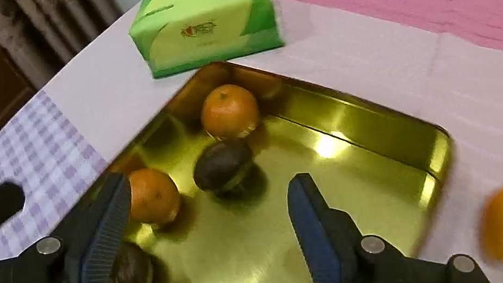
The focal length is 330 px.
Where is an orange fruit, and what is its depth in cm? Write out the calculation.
Pixel: (229, 113)
Endpoints: (201, 113), (258, 108)
Size in pixels = √((258 - 201)² + (113 - 108)²) = 57 px
Physical size ≈ 3.9 cm
Distance = focal length × physical size / size in pixels = 330 × 3.9 / 57 = 22.6 cm
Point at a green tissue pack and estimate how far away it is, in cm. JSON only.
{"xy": [214, 13], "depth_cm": 27.3}
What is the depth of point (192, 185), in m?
0.230
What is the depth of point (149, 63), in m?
0.318
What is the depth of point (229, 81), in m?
0.241
